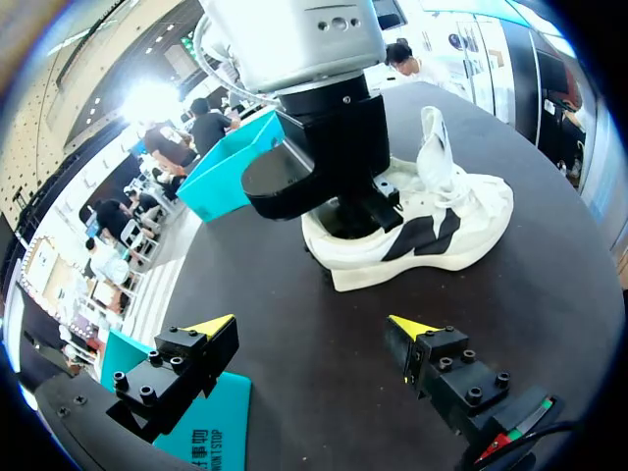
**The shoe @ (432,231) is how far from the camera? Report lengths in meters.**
0.186

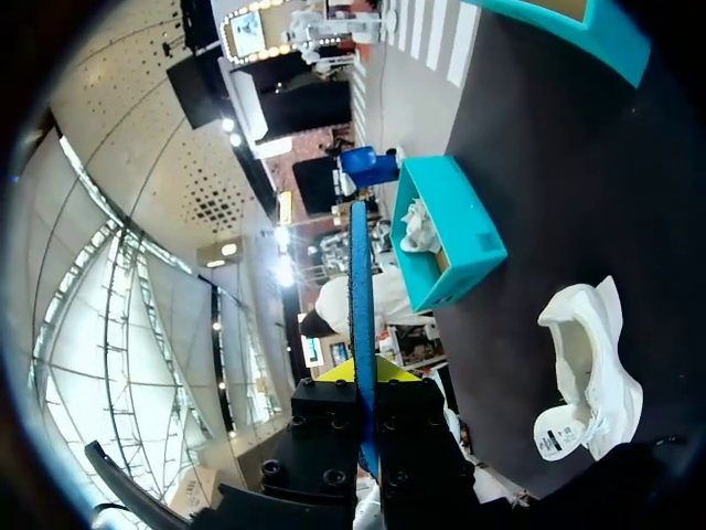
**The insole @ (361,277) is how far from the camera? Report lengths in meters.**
0.095

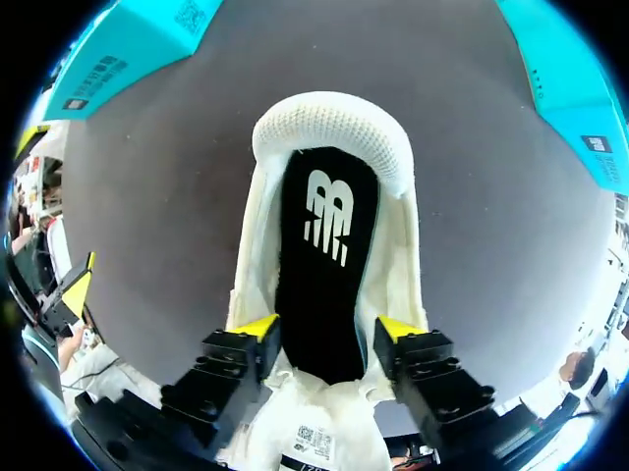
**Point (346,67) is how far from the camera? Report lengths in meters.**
0.129

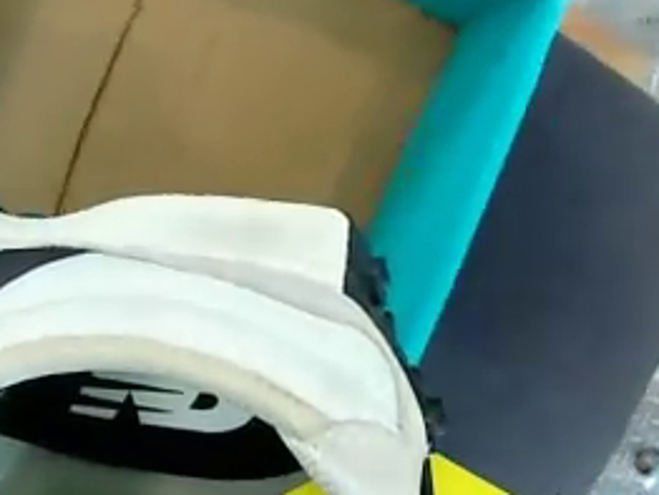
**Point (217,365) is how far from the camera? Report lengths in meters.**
0.085

